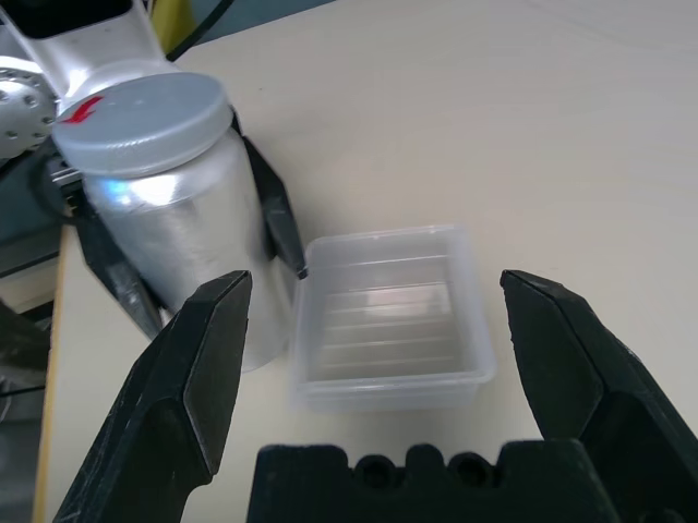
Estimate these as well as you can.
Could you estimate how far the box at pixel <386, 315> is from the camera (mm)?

The camera is 276 mm from the box at pixel <386, 315>.

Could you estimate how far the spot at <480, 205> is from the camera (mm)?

The camera is 326 mm from the spot at <480, 205>.

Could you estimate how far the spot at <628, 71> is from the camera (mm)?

The camera is 406 mm from the spot at <628, 71>.

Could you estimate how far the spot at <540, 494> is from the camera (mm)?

The camera is 55 mm from the spot at <540, 494>.

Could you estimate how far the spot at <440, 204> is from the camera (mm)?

The camera is 334 mm from the spot at <440, 204>.

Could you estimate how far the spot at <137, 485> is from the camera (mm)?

The camera is 66 mm from the spot at <137, 485>.

